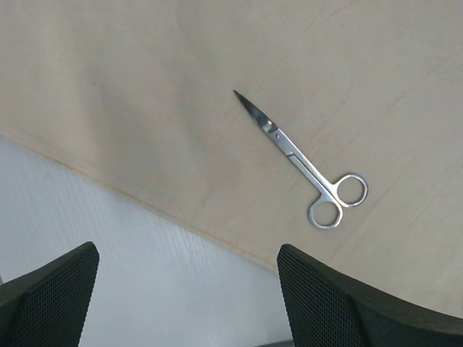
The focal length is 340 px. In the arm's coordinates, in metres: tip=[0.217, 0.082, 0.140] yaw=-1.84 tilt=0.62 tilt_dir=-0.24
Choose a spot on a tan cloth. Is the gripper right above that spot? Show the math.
Tan cloth: pixel (115, 87)
Going straight down, the gripper lands at: (192, 197)
Gap right in the picture ≈ -0.057 m
Gap up in the picture ≈ 0.083 m
Picture right, in the arm's axes = (cos(yaw), sin(yaw)) = (cos(-1.84), sin(-1.84)) = (-0.266, -0.964)
Picture up, in the arm's axes = (-sin(yaw), cos(yaw)) = (0.964, -0.266)
Move = gap right * picture right + gap up * picture up = -0.057 * (-0.266, -0.964) + 0.083 * (0.964, -0.266) = (0.095, 0.033) m
Goal = tip + move = (0.217, 0.082) + (0.095, 0.033) = (0.312, 0.115) m
Distance to move = sqrt(0.095^2 + 0.033^2) = 0.101 m
Lined up (within 0.02 m)? 0.101 >= 0.02, so no
